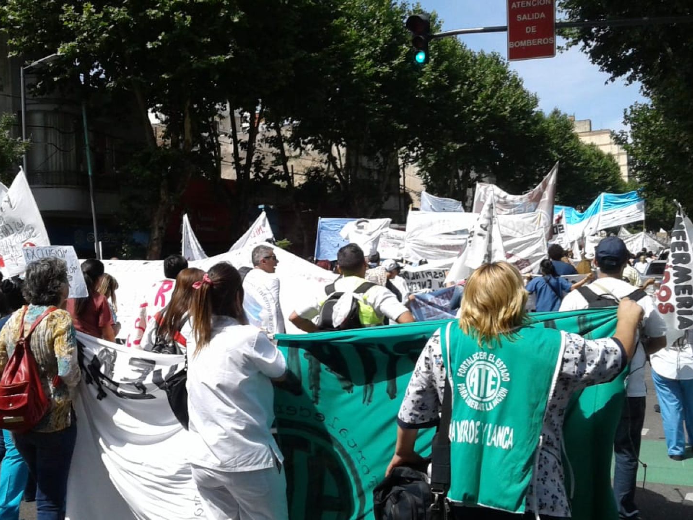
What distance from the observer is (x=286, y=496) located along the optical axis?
12.9 ft

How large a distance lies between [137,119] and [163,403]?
27262mm

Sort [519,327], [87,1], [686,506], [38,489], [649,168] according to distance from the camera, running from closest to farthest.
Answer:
1. [519,327]
2. [38,489]
3. [686,506]
4. [87,1]
5. [649,168]

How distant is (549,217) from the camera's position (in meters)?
15.7

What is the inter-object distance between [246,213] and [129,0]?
10.1 meters

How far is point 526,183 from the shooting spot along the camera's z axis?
44533 mm

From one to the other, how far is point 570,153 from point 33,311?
5244cm

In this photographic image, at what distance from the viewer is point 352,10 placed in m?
28.8

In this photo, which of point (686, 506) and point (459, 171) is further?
point (459, 171)

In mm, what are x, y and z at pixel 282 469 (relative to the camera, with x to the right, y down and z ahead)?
(-294, 957, 3838)

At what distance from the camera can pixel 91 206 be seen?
82.2 feet

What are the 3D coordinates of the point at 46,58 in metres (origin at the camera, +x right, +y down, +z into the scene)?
(-7.08, -4.74, 19.60)

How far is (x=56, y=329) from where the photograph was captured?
443 cm

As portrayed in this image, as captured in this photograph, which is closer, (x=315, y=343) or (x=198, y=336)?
(x=198, y=336)

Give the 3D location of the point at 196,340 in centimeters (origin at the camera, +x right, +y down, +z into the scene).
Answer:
(-69, 37, 381)

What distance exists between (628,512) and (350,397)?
219 cm

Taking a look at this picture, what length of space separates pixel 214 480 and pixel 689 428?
536cm

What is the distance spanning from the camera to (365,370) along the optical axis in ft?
14.5

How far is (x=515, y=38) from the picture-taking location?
12.2 metres

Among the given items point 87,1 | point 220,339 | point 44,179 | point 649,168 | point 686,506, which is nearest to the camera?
point 220,339

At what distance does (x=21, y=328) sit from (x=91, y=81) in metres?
20.3

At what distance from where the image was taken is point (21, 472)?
16.6 feet

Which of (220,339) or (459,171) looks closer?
(220,339)
